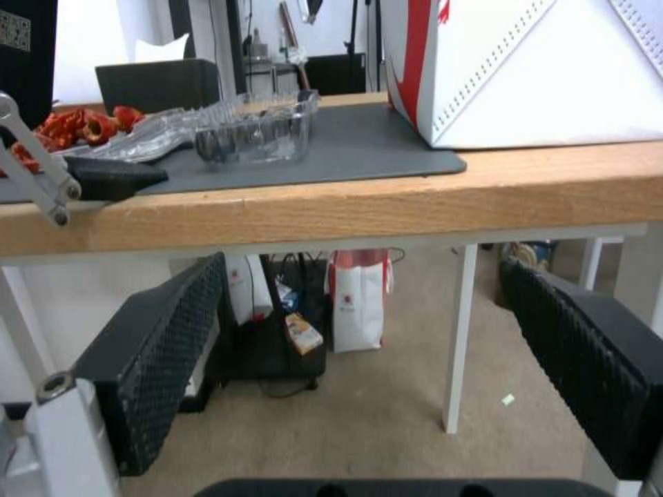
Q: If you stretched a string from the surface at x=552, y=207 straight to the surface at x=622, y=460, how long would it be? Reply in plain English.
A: The distance from the surface at x=552, y=207 to the surface at x=622, y=460 is 13.9 centimetres.
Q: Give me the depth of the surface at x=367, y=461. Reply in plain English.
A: From the lens, the surface at x=367, y=461 is about 94.9 centimetres away.
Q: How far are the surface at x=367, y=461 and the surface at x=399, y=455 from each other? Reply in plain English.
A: Taking depth into account, the surface at x=367, y=461 and the surface at x=399, y=455 are 9.4 centimetres apart.
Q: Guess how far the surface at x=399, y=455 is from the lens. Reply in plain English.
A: The camera is separated from the surface at x=399, y=455 by 95.8 centimetres.
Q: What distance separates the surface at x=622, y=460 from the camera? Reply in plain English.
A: The camera is separated from the surface at x=622, y=460 by 7.1 centimetres.
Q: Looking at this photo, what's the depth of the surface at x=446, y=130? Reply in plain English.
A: Seen from the camera, the surface at x=446, y=130 lies at a depth of 24.5 centimetres.
